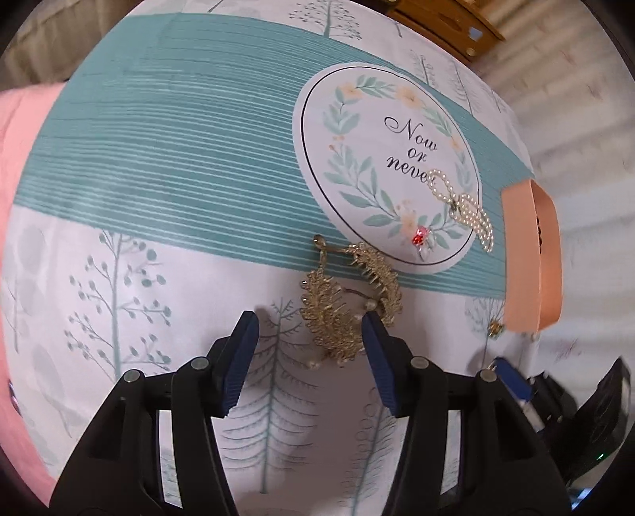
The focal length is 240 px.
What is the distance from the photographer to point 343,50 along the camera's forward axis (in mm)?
180

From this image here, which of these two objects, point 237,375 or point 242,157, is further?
point 242,157

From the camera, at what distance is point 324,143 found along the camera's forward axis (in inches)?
6.25

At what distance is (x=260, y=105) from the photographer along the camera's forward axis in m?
0.148

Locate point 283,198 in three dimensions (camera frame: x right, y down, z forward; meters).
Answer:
(-0.017, -0.031, 0.146)

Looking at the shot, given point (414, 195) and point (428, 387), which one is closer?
point (428, 387)

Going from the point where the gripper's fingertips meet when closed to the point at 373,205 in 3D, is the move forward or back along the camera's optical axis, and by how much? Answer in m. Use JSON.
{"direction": "forward", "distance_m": 0.034}

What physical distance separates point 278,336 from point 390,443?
0.144m

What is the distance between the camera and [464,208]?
7.69 inches

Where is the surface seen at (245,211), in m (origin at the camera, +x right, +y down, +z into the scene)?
(-0.039, -0.023, 0.138)

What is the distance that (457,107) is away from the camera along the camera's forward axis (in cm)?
22.5

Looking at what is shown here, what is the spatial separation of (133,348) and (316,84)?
228 millimetres

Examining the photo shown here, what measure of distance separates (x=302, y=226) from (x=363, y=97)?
130 mm

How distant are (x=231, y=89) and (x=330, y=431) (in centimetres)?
25.6

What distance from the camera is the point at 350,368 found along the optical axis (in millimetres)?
147

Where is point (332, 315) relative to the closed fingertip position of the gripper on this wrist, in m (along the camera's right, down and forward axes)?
(0.013, 0.005, 0.013)

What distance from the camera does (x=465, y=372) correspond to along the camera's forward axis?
0.593 feet

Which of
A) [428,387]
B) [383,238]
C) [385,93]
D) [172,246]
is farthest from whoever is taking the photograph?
[385,93]

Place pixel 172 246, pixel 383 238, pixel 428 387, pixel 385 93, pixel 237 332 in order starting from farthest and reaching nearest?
pixel 385 93 > pixel 383 238 > pixel 172 246 > pixel 237 332 > pixel 428 387

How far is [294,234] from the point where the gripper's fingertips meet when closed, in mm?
47

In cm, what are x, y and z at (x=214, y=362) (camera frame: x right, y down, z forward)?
(-3.5, 4.1, 7.7)

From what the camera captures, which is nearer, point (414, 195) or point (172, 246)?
point (172, 246)

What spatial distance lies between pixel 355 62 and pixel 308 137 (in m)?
0.116

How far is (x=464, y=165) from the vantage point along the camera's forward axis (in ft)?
0.679

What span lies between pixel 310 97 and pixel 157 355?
0.206 m

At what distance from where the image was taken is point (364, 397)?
147mm

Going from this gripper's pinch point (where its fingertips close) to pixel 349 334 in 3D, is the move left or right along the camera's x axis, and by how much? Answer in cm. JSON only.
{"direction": "right", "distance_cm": 2.4}
